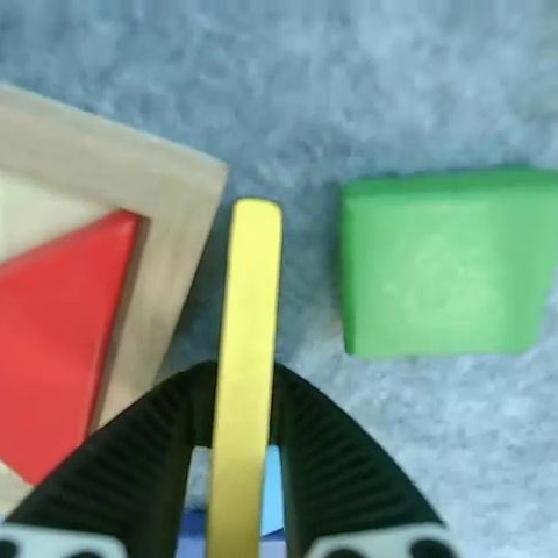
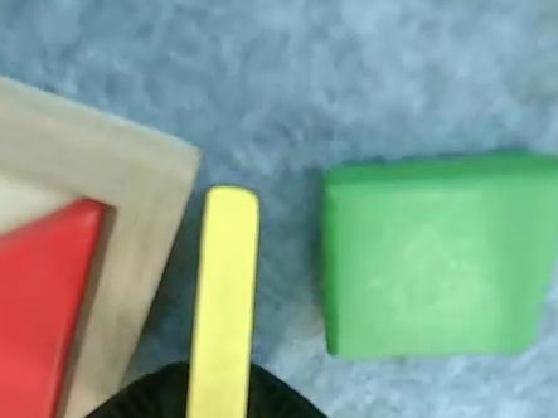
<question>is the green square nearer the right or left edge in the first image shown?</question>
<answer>Right</answer>
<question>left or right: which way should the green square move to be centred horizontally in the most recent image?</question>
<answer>Left</answer>
